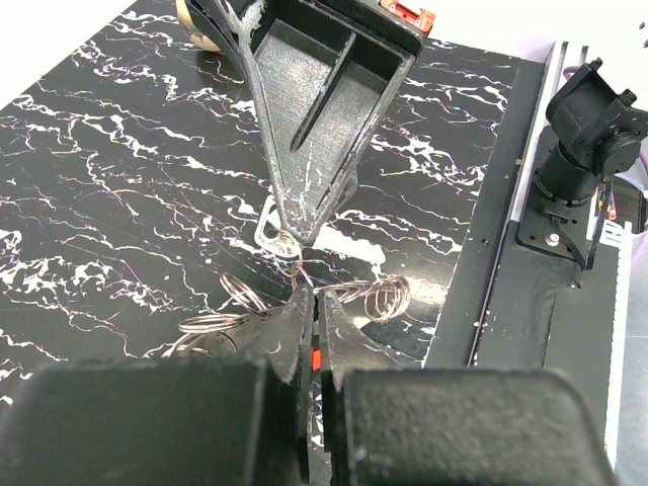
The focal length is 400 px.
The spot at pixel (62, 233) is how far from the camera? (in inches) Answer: The camera is 18.7 in from the spot at pixel (62, 233).
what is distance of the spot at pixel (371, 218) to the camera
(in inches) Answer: Looks like 18.5 in.
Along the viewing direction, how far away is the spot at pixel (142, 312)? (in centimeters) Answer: Somewhere near 41.9 cm.
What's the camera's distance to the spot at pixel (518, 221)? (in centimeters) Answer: The depth is 45.7 cm.
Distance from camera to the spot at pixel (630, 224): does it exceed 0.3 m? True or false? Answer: true
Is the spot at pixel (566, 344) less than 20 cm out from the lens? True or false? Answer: false
